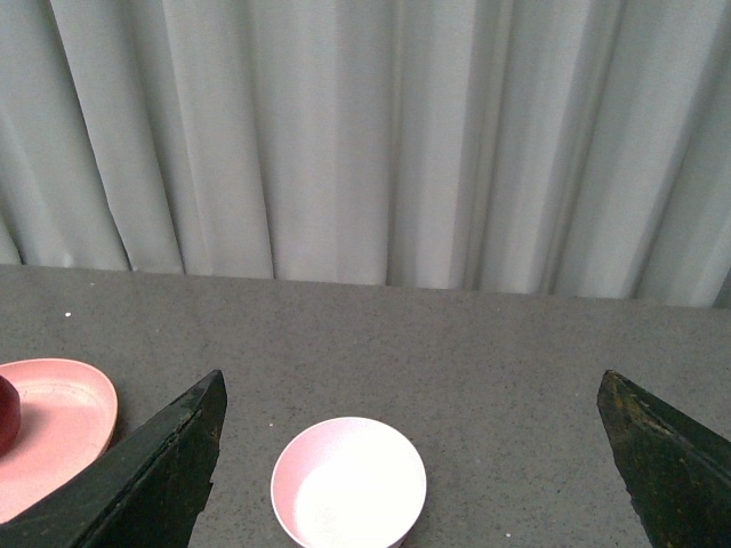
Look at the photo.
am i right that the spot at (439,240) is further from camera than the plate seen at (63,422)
yep
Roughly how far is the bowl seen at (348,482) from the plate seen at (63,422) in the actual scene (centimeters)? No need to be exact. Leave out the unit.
30
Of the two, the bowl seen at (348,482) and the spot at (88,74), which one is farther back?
spot at (88,74)
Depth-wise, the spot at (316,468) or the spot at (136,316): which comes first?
spot at (316,468)
